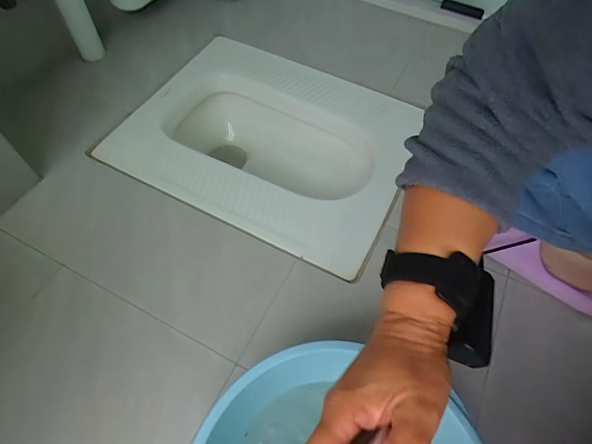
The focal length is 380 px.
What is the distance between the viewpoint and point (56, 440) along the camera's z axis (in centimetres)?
44.4

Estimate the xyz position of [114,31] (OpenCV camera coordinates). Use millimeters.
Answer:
(-407, -427, 845)

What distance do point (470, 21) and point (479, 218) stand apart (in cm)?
92.1

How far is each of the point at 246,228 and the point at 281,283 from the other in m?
0.109

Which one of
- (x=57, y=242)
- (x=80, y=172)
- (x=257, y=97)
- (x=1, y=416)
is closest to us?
(x=1, y=416)

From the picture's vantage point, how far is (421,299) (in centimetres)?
24.2

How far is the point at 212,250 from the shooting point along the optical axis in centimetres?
58.6

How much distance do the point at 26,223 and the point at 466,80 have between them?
65.2 cm

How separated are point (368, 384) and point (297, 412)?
0.887 feet

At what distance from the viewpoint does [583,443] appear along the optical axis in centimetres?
46.2

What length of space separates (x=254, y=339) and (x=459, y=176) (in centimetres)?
36.6

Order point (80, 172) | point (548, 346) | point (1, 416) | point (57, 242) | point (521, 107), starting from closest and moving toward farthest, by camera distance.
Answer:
point (521, 107)
point (1, 416)
point (548, 346)
point (57, 242)
point (80, 172)

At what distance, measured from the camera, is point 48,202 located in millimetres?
628

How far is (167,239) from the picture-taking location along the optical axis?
1.970ft

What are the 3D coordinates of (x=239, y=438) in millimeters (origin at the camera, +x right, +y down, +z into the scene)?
(-65, 248, 433)

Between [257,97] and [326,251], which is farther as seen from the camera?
[257,97]

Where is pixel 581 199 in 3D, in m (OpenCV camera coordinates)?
(0.274, -0.021, 0.360)

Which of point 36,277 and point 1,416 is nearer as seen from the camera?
point 1,416

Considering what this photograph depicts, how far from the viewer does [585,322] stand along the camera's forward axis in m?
0.549

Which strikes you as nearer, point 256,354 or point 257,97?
point 256,354

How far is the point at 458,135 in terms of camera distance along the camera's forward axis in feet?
0.865

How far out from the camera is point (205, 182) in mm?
658

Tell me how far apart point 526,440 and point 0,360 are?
2.225 ft
